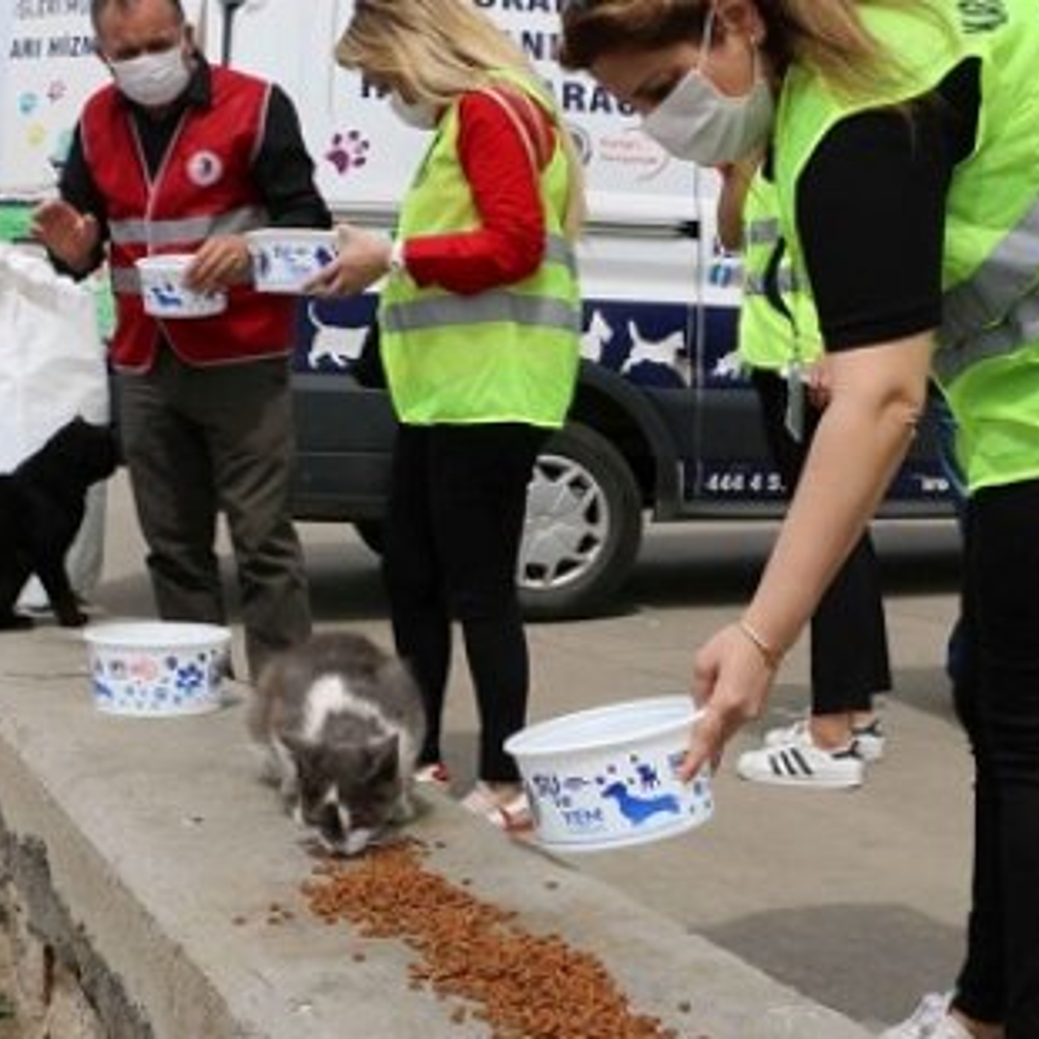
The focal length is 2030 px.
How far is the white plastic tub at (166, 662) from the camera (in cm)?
418.0
